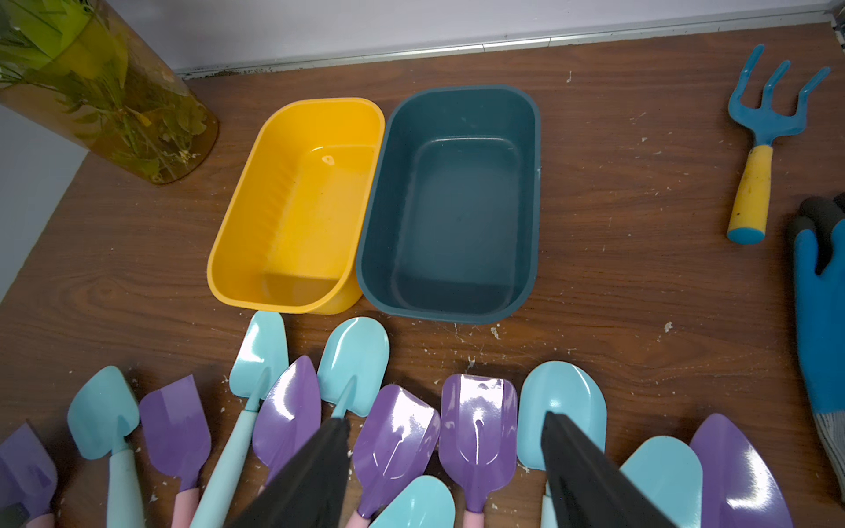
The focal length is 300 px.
Query: Quick check: fingertips to the yellow handle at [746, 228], along the approach axis, how far (centimetres)? No need to be exact.
Result: 20 centimeters
Query: Sideways adjustment for the yellow box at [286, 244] (centimetres)? No need to be exact.
Result: left: 20 centimeters
Query: Before grasping the yellow handle, does the gripper need to go left? (yes/no)
Result: no
Query: Looking down the gripper's axis, how far ahead of the tips is the yellow box (centimetres)? No need to be exact.
Result: 29 centimeters
